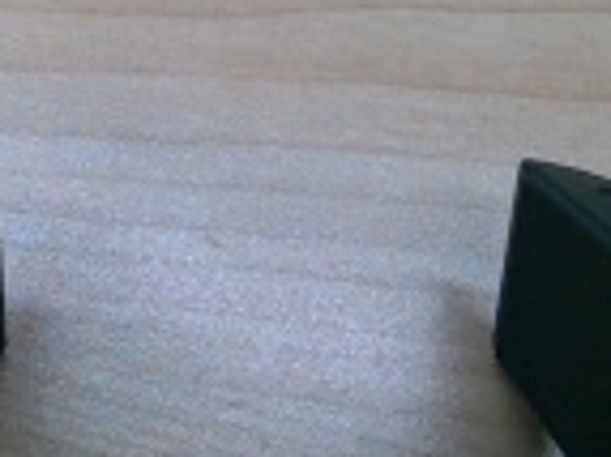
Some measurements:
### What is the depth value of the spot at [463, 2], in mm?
About 140 mm.

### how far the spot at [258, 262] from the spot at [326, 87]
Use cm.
Straight line: 2.9 cm.

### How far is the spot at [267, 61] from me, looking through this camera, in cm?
13.0 cm.

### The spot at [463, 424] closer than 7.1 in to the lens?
Yes

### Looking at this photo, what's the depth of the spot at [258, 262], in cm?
The camera is 11.6 cm from the spot at [258, 262].

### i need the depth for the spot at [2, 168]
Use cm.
Somewhere near 11.7 cm.

